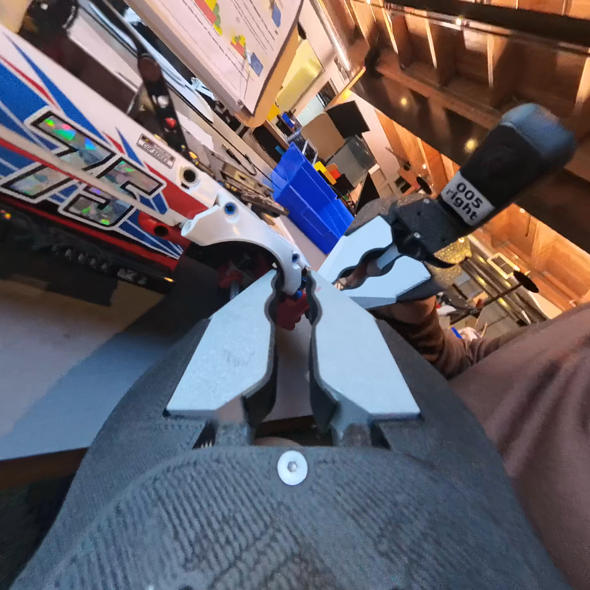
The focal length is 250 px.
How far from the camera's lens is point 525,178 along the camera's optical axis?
0.492ft

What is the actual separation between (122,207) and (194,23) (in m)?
0.526

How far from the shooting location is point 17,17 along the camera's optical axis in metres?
0.067

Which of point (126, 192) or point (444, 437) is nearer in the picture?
point (444, 437)

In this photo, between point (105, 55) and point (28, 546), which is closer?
point (105, 55)

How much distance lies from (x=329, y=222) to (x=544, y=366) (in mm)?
579

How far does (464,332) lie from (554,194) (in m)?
2.455

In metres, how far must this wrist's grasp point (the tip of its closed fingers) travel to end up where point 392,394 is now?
0.098

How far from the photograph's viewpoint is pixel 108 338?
0.112 metres

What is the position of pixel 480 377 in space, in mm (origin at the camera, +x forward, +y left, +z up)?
(265, -198, -88)

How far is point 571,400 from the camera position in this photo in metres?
0.190

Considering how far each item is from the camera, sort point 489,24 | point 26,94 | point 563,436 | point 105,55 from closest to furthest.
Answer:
point 26,94 < point 563,436 < point 105,55 < point 489,24

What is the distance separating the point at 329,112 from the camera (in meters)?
1.749

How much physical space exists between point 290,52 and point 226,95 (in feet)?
0.646

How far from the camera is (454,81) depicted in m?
4.397

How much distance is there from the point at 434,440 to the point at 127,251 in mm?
119

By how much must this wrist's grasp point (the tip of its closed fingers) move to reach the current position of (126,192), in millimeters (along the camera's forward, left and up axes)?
(-65, 59, 21)

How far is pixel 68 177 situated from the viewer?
0.255ft

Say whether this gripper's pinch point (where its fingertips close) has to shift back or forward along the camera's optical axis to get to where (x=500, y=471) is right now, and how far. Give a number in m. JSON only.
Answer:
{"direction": "back", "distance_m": 0.100}

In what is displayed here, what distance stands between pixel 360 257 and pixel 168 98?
139 millimetres

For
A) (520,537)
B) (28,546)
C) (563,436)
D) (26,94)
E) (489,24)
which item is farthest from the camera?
(489,24)

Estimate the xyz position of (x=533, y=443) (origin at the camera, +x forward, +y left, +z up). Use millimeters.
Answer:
(185, -179, -111)

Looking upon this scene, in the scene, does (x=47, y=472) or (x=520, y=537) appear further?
(x=47, y=472)

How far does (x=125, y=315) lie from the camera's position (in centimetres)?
12.4

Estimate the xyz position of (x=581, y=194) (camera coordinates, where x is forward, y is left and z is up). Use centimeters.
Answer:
(300.3, -347.7, 122.5)

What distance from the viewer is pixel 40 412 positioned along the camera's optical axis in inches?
3.22

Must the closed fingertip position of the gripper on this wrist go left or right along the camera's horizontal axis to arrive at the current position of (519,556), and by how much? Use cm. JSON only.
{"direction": "right", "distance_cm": 3.8}
